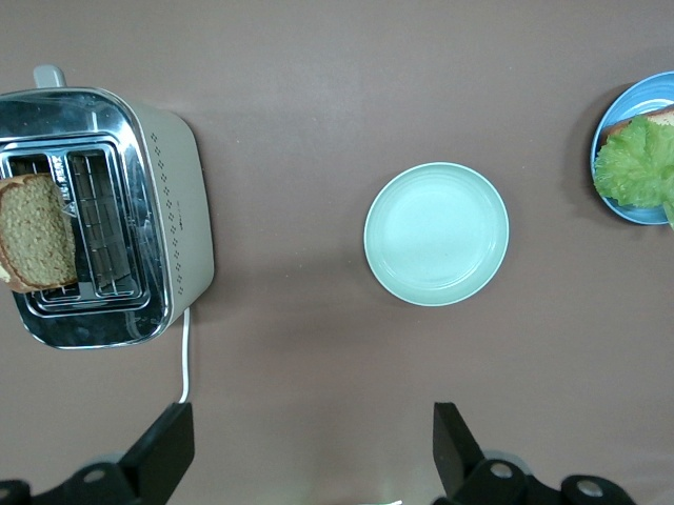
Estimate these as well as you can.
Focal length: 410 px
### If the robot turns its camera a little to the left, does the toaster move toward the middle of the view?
Yes.

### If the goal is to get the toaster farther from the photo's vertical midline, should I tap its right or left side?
Right.

